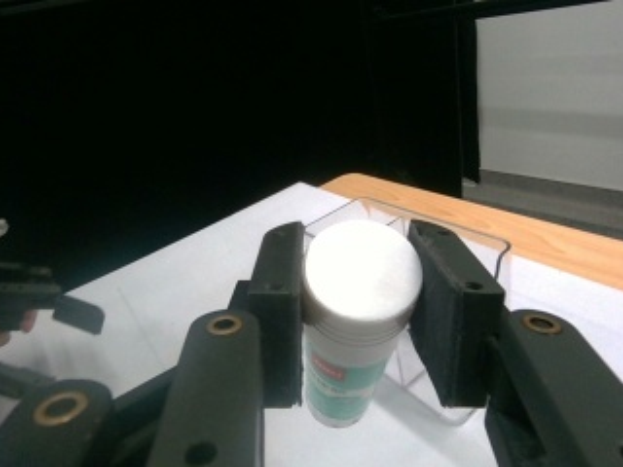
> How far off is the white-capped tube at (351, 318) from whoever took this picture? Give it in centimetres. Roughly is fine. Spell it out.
Eight centimetres
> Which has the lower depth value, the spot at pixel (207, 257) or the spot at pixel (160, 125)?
The spot at pixel (207, 257)
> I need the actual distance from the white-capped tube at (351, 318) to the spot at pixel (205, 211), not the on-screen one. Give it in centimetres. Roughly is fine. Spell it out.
One hundred nine centimetres
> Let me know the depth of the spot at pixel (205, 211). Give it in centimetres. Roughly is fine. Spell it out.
One hundred thirteen centimetres
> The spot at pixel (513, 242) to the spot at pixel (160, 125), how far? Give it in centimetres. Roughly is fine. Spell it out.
Eighty-four centimetres
